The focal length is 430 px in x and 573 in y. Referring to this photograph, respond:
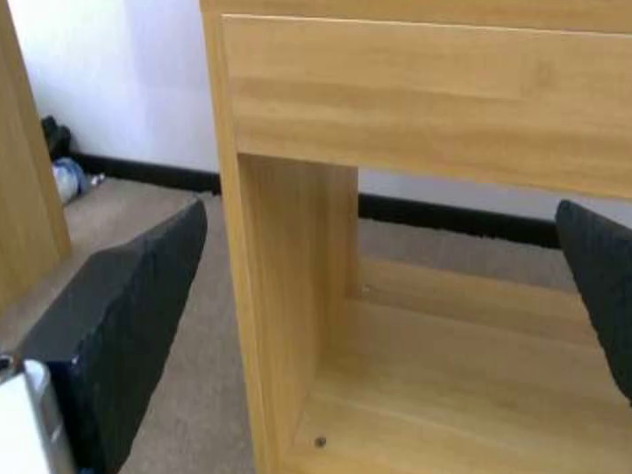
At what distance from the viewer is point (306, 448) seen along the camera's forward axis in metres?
0.57

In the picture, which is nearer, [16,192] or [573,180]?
[573,180]

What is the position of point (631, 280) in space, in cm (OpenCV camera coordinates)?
(7.0, 0.7, 9.1)

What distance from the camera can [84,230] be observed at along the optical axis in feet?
3.78

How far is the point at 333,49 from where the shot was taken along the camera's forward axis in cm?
29.8

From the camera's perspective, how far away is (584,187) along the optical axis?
274 mm

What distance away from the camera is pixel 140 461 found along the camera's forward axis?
0.69 metres

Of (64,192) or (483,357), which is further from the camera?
(64,192)

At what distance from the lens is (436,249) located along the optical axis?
98.9 cm

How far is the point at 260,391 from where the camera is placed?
0.47 metres

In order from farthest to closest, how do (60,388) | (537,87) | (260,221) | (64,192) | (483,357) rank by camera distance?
(64,192) > (483,357) > (260,221) > (537,87) > (60,388)

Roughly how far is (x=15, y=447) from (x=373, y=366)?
24.16 inches

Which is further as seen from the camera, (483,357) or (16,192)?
(16,192)

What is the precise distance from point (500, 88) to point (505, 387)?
0.44 metres

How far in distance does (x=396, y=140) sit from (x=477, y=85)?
62 mm

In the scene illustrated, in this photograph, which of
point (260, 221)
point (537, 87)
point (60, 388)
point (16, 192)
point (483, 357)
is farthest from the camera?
point (16, 192)

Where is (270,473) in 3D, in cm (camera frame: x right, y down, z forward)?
(-5.2, 20.8, 51.9)

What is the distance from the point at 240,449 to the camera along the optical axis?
694 millimetres

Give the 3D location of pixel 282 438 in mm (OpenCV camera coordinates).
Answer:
(-40, 186, 542)

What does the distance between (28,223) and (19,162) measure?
101mm

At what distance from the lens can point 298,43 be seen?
0.31m

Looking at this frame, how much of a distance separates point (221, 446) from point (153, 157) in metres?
0.78

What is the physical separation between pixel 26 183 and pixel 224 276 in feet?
1.44
